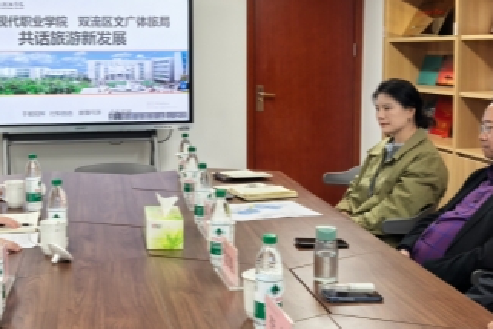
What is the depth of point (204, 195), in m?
2.726
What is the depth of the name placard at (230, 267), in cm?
210.9
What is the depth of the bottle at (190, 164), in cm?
320.2
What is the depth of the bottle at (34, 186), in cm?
298.6
